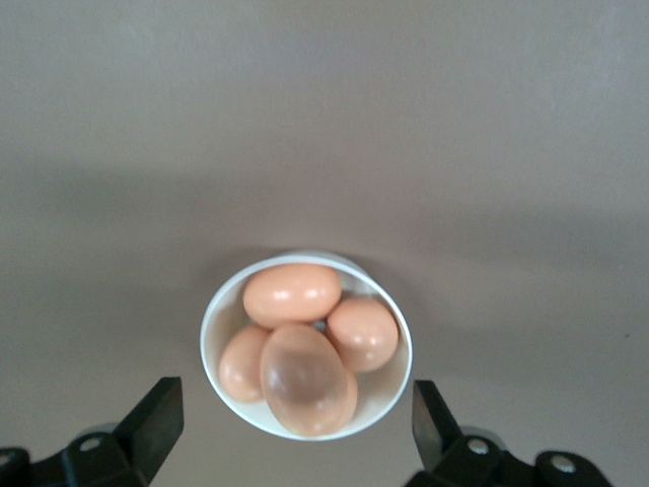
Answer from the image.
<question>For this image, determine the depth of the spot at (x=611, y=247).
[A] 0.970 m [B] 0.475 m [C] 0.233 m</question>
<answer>C</answer>
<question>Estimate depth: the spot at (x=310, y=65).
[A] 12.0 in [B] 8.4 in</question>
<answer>B</answer>
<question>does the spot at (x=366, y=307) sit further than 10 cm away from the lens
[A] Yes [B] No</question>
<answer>A</answer>
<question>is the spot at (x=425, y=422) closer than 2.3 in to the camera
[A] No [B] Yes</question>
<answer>A</answer>
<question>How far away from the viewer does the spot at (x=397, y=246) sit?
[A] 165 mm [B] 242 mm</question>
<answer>B</answer>
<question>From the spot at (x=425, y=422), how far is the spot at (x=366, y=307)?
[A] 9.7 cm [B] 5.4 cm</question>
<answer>A</answer>
